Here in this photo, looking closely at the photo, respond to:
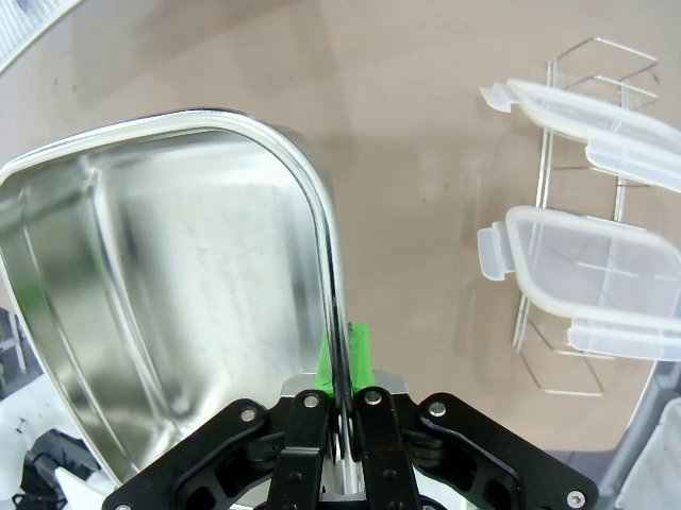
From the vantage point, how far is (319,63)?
361mm

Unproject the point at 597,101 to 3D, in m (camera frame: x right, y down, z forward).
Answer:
(0.253, -0.160, 0.298)

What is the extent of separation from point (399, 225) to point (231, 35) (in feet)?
0.932

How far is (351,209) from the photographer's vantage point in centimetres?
39.0

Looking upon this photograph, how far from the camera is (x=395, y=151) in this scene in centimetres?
36.7

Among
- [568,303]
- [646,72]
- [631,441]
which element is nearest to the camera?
[568,303]

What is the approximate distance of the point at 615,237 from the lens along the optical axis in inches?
12.06

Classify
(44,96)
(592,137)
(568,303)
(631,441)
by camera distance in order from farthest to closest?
(631,441) > (44,96) > (568,303) > (592,137)

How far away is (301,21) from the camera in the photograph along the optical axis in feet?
1.158

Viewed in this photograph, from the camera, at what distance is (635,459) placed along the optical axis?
118.0cm

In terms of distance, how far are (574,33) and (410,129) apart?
21.2 cm

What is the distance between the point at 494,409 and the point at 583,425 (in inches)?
5.11

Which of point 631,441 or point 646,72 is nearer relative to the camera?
point 646,72

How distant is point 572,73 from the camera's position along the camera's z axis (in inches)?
12.10

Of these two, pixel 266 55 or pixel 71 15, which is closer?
pixel 266 55

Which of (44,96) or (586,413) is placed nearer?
(586,413)

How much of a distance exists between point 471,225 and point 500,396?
0.202 metres

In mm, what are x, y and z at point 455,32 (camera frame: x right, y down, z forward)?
(115, -230, 325)

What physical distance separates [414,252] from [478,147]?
0.406 ft

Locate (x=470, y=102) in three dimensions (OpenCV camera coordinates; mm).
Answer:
(127, -157, 340)

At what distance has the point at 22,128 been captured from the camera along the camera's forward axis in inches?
18.49

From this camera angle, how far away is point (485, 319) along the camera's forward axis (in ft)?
1.267

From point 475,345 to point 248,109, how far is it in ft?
1.159
